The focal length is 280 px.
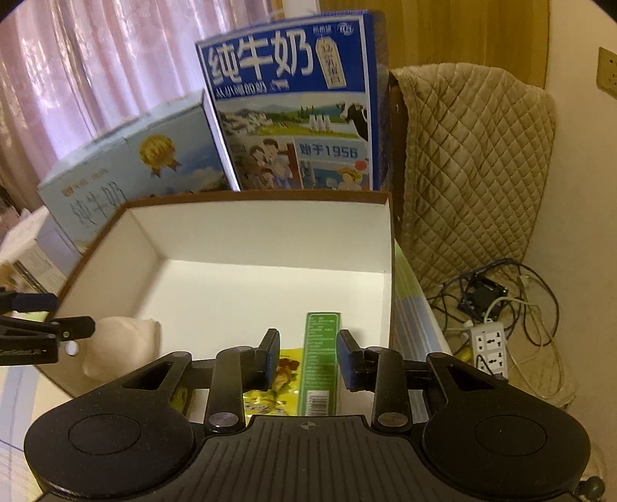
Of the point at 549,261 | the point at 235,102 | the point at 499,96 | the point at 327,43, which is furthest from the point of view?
the point at 549,261

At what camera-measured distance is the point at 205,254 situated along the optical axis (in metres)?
0.380

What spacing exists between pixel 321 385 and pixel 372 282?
158 millimetres

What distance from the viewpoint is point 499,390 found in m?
0.060

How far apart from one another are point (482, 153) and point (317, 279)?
0.394 m

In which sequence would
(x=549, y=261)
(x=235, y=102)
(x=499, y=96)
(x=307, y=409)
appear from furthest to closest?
(x=549, y=261) > (x=499, y=96) > (x=235, y=102) > (x=307, y=409)

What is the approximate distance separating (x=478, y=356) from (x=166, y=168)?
615 millimetres

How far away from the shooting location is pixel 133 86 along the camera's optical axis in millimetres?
908

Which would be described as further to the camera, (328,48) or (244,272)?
(244,272)

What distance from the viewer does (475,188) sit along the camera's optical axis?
48.4 cm

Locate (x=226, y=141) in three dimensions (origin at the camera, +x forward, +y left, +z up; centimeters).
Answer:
(38.0, 11.7, 18.4)

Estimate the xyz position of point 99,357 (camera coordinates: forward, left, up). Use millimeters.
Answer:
(255, 238, -102)

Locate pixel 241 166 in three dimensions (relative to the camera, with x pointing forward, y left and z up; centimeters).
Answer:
(40.9, 9.9, 15.3)

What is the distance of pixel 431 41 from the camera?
32.5 centimetres

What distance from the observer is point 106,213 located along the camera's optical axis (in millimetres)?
331

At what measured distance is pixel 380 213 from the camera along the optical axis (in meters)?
0.266

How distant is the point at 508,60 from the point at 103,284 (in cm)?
77.6

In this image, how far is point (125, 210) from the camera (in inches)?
13.12

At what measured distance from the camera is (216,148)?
33.0cm

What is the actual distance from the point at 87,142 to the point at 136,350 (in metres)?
0.334

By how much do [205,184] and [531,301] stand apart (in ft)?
2.579

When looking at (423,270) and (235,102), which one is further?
(423,270)

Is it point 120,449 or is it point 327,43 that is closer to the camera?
point 120,449
